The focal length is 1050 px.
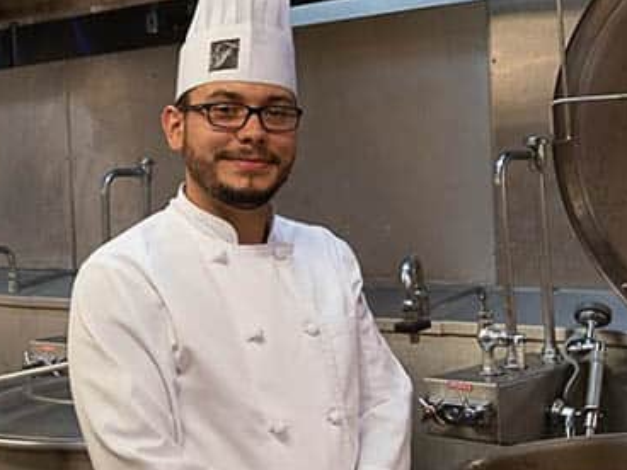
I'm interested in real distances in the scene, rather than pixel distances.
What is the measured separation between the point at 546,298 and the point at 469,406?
351 mm

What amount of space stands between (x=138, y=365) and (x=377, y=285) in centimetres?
176

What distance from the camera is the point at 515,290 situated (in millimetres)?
2783

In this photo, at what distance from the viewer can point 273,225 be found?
1815mm

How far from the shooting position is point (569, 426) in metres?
2.20

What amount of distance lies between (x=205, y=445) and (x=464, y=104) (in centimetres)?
173

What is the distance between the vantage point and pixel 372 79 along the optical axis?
10.7ft

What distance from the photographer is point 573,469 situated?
1.82 m

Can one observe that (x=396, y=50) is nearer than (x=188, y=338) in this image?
No

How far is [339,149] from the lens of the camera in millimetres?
3342

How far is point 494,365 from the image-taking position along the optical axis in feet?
7.45

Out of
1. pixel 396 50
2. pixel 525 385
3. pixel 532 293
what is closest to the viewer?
pixel 525 385

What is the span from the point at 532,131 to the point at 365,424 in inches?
48.6

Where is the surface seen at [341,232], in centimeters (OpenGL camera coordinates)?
(9, 1, -333)

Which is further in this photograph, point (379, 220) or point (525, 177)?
point (379, 220)

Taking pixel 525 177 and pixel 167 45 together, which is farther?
pixel 167 45

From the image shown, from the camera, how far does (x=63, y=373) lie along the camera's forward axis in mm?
2664

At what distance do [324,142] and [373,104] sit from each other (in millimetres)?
223

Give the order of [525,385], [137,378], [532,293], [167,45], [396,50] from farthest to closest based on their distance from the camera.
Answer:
[167,45]
[396,50]
[532,293]
[525,385]
[137,378]

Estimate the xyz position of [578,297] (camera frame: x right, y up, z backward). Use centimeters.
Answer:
(67, -16, -261)

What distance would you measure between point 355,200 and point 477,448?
3.40 feet

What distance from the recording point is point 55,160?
4.26 m

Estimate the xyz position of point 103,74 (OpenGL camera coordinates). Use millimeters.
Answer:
(-802, 613, -4069)
